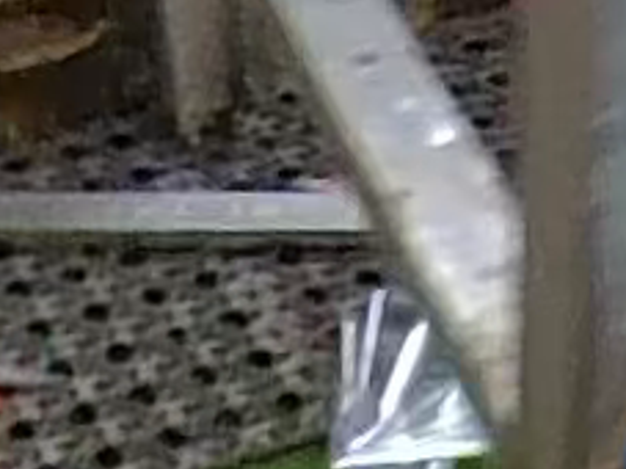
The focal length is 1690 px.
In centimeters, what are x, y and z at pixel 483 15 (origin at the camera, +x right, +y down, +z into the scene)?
(12.6, -16.2, 127.3)

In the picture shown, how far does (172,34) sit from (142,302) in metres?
0.18

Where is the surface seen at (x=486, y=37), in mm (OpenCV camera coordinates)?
(127, -145, 1262)

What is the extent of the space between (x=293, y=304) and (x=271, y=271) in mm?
28

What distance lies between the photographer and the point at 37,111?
1088mm

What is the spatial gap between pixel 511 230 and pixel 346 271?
0.40 m

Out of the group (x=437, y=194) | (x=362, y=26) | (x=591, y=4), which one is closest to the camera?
(x=591, y=4)

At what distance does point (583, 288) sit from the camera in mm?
443

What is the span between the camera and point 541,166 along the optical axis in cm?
41.7

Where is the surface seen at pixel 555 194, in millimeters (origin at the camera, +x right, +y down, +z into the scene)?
(59, -10, 421)

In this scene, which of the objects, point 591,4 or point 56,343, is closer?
point 591,4

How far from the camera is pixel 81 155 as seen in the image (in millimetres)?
1108

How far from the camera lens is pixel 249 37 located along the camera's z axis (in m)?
1.07

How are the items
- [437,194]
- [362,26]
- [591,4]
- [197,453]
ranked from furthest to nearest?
[197,453], [362,26], [437,194], [591,4]

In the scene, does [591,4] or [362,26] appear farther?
[362,26]

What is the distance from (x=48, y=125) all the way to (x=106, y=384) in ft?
0.73

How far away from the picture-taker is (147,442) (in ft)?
2.98

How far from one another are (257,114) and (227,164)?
0.128 ft

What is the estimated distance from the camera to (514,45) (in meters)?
1.25

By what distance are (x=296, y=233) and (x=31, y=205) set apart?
16.4cm

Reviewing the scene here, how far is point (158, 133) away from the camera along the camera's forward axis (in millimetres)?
1117

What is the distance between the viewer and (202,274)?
40.09 inches
